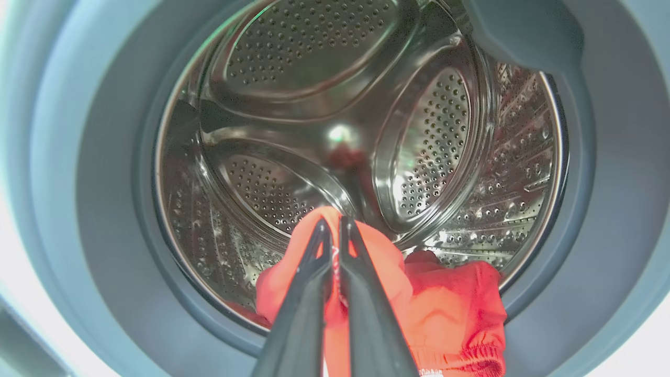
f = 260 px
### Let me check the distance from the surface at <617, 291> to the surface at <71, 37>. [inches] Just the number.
10.8

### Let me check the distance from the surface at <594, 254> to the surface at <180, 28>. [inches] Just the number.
10.3

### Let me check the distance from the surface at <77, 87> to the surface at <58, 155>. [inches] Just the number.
1.2

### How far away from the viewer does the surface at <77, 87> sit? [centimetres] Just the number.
8.7

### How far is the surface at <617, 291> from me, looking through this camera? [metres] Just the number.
0.136

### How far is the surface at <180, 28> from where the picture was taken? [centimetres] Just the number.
11.8

